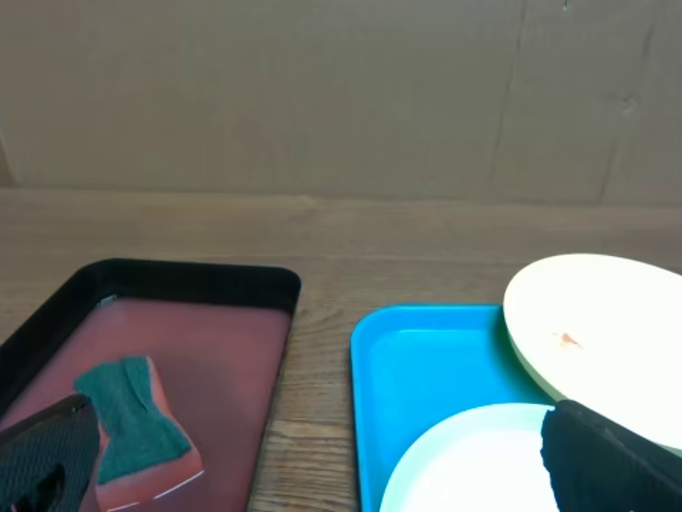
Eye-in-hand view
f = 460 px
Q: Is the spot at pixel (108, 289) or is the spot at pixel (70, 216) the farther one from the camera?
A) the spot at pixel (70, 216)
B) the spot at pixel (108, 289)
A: A
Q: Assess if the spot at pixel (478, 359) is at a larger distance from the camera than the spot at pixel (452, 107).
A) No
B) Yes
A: A
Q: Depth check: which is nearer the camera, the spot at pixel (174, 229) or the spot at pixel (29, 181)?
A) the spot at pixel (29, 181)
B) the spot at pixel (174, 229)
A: B
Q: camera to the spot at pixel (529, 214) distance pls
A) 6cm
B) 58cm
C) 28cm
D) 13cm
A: B
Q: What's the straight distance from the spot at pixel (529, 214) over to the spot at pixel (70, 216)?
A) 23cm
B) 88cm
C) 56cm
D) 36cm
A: C
